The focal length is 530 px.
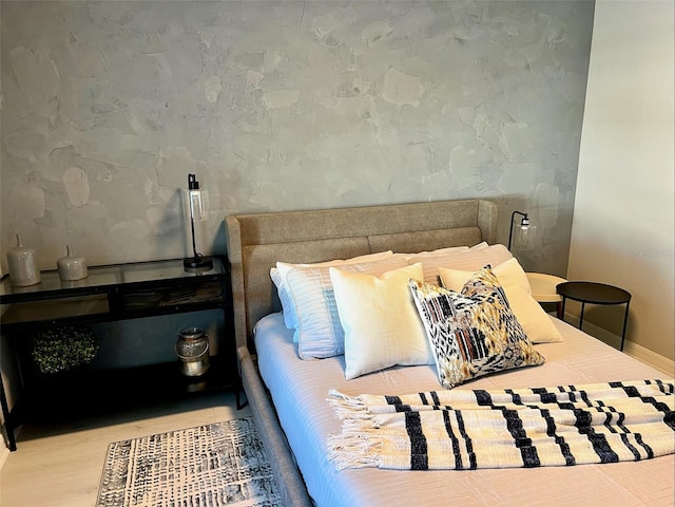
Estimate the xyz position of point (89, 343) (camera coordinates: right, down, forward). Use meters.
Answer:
(-1.25, 0.45, 2.67)

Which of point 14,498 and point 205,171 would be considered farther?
point 205,171

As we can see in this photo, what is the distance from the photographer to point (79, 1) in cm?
247

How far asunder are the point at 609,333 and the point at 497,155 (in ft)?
4.65

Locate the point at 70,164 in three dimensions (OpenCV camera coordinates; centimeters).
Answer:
(-132, -44, 263)

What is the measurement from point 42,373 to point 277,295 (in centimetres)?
127

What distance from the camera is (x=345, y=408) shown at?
1.92m

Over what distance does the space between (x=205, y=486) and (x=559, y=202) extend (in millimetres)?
2857

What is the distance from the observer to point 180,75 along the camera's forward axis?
2689 millimetres

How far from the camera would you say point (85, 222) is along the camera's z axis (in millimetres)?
2721

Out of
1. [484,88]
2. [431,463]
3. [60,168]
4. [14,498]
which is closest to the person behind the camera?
[431,463]

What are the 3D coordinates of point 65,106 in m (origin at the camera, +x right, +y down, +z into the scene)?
(-1.31, -0.71, 2.56)

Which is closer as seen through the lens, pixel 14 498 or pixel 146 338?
pixel 14 498

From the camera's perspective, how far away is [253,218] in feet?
9.41

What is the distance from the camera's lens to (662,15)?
2.99 metres

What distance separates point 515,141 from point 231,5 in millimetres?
1900

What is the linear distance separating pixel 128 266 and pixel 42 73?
100 cm

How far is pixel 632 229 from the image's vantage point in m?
3.34

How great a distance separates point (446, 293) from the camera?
2275 mm

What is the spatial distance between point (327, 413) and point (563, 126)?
2.63 meters

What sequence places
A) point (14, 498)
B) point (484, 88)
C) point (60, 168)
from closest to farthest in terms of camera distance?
point (14, 498)
point (60, 168)
point (484, 88)

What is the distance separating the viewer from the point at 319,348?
7.78 feet

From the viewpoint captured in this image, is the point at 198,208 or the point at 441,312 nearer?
the point at 441,312
